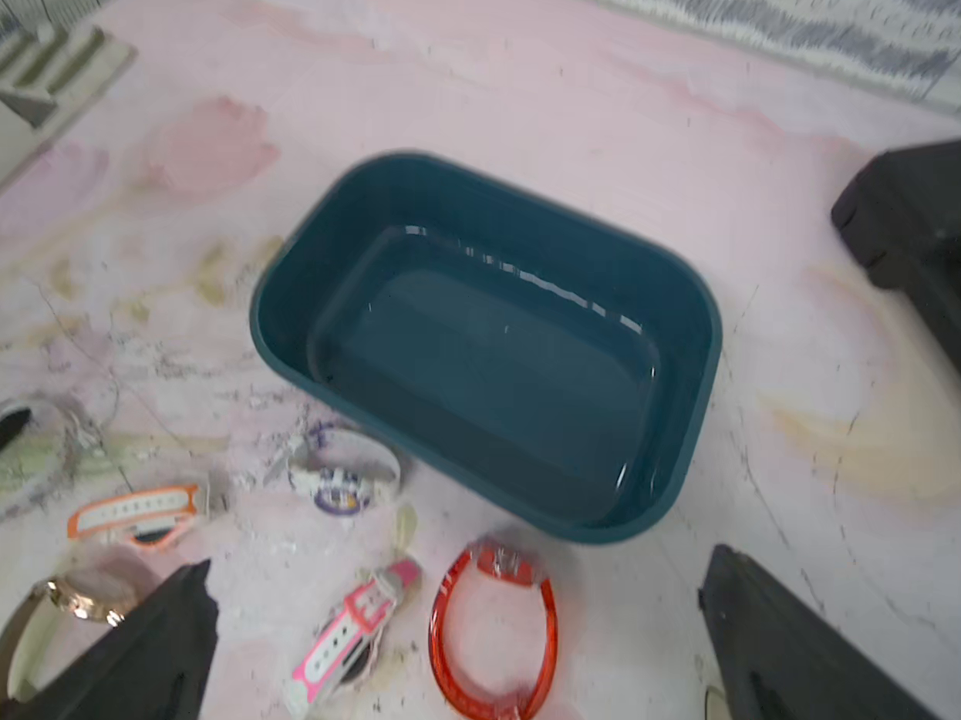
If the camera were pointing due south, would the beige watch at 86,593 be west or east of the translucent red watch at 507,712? east
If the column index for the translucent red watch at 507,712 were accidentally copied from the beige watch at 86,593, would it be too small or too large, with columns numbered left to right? too small
